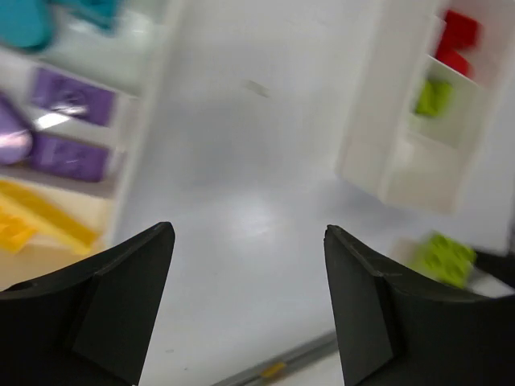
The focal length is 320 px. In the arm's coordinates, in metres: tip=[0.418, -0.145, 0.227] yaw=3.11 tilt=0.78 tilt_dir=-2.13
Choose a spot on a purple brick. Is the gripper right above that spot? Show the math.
Purple brick: at (58, 92)
Going straight down, the gripper lands at: (163, 170)
Offset right in the picture ≈ -0.088 m
Offset up in the picture ≈ 0.075 m
Picture right, in the arm's axes = (cos(yaw), sin(yaw)) = (cos(3.11), sin(3.11)) = (-1.000, 0.032)
Picture up, in the arm's axes = (-sin(yaw), cos(yaw)) = (-0.032, -1.000)
Move = offset right × picture right + offset up × picture up = -0.088 × (-1.000, 0.032) + 0.075 × (-0.032, -1.000) = (0.086, -0.078) m
New position = tip + move = (0.418, -0.145) + (0.086, -0.078) = (0.504, -0.223) m
Distance to move = √(0.086² + (-0.078)²) = 0.116 m
Lined up (within 0.02 m)? 0.116 ≥ 0.02, so no
